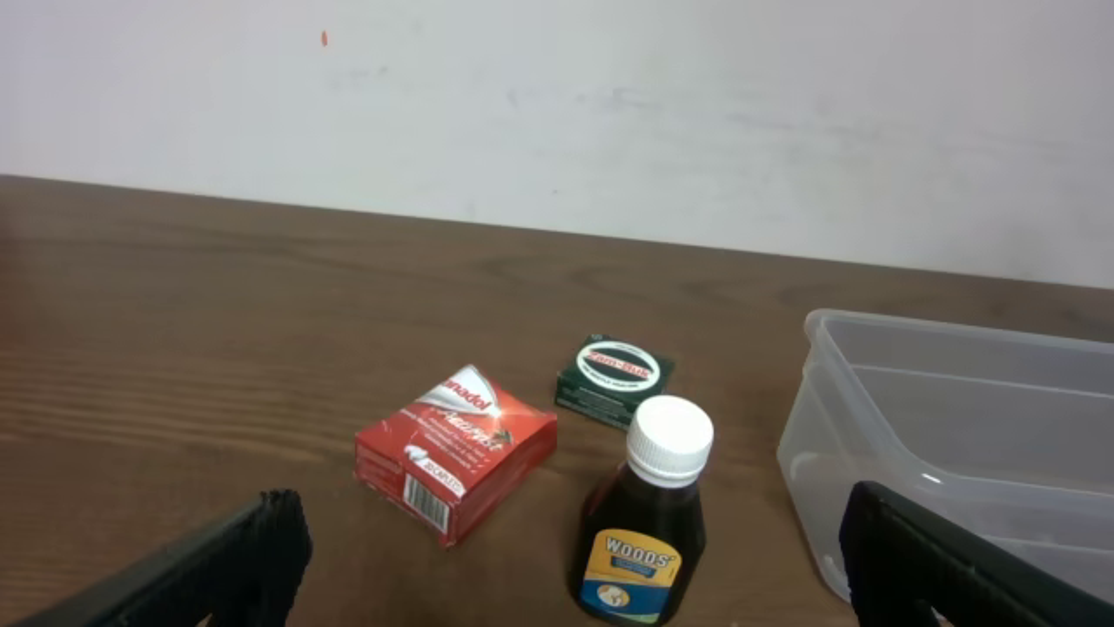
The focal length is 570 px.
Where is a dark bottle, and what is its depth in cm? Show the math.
Pixel: (639, 542)
Opposite edges: (588, 499), (702, 522)
Apparent size = sqrt((702 - 588)**2 + (522 - 499)**2) = 116 px
Real size ~ 4.8 cm
Distance from the camera = focal length * real size / apparent size = 570 * 4.8 / 116 = 23.6 cm
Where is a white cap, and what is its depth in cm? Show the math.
Pixel: (671, 432)
Opposite edges: (654, 484), (683, 398)
Apparent size = sqrt((683 - 654)**2 + (484 - 398)**2) = 91 px
Real size ~ 3.4 cm
Distance from the camera = focal length * real size / apparent size = 570 * 3.4 / 91 = 21.3 cm
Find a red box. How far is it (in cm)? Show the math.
Pixel: (446, 455)
Opposite edges: (394, 501), (505, 393)
Apparent size = sqrt((505 - 394)**2 + (501 - 393)**2) = 155 px
Real size ~ 8.1 cm
Distance from the camera = focal length * real size / apparent size = 570 * 8.1 / 155 = 29.8 cm
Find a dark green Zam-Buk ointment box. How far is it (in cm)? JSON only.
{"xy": [617, 373], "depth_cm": 37.2}
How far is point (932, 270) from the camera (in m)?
0.65
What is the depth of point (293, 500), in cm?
9.3
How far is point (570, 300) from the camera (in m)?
0.50
